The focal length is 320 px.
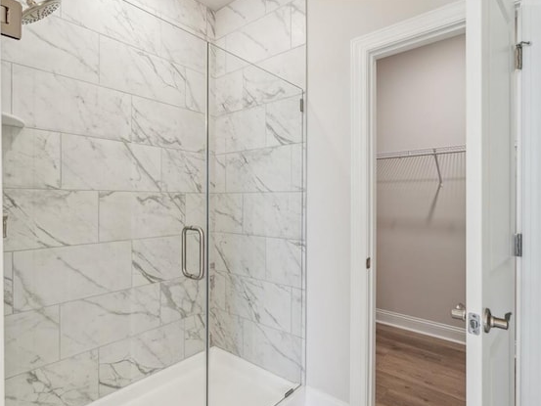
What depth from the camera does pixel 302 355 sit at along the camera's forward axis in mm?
1952

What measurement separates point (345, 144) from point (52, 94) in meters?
1.50

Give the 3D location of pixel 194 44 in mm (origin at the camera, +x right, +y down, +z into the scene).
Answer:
(-498, -1031, 2064)

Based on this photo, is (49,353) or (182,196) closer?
(49,353)

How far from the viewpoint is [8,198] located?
1.35 metres

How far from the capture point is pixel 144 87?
184 centimetres

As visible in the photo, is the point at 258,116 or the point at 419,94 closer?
the point at 258,116

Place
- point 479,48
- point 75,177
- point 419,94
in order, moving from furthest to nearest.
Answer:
point 419,94 → point 75,177 → point 479,48

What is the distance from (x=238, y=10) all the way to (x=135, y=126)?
3.87 ft

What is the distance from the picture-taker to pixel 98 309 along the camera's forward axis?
168 centimetres

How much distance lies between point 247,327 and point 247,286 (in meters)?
0.24

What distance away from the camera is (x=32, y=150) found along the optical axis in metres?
1.43

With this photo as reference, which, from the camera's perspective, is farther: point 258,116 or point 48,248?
point 258,116

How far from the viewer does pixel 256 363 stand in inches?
74.6

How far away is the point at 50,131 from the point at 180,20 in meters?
1.21

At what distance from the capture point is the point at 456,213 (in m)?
2.83

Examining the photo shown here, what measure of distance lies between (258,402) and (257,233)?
3.12 ft

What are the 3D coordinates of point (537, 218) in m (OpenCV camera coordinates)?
(1.02, 0.06, 1.27)

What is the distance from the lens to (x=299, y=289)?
196 cm

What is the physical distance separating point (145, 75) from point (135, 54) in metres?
0.12

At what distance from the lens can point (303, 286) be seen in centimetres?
196

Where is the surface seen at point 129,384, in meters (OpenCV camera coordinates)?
(-0.81, 1.04, 1.80)

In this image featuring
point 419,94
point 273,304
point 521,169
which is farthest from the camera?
point 419,94
